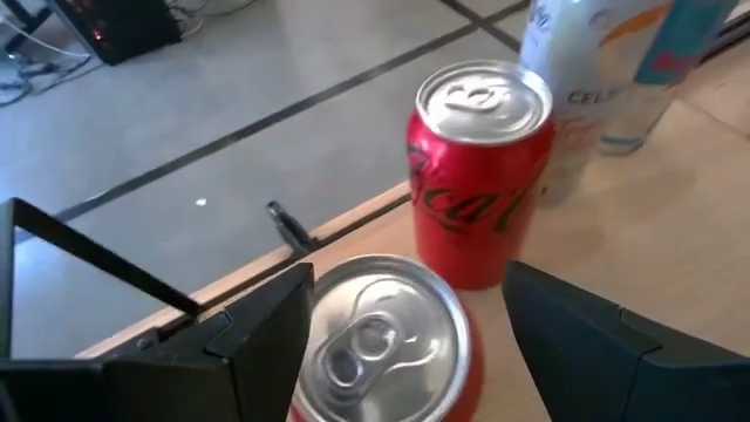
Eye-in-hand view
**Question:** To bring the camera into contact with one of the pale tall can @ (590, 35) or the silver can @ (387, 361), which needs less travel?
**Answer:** the silver can

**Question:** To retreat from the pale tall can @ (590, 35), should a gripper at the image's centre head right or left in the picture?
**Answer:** left

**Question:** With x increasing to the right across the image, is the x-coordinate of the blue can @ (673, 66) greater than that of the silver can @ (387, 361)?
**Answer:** yes

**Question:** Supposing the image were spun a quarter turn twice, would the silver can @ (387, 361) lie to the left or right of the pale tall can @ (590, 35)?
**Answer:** right

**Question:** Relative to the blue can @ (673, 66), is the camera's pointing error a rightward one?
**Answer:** no

